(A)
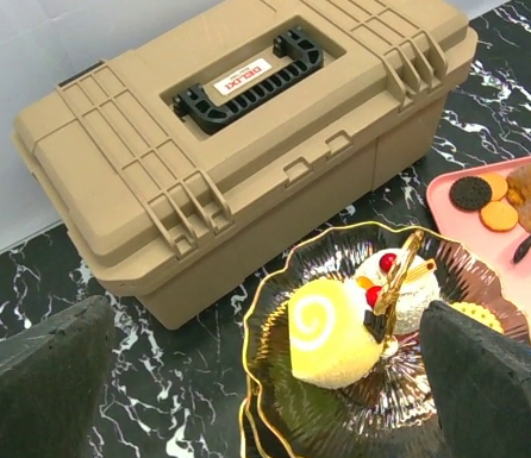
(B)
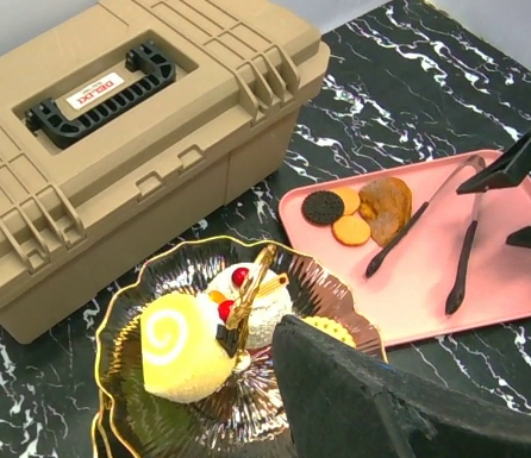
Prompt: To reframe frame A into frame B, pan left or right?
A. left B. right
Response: B

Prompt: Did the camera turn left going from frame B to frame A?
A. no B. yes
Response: B

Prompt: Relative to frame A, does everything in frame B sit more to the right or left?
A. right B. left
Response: B

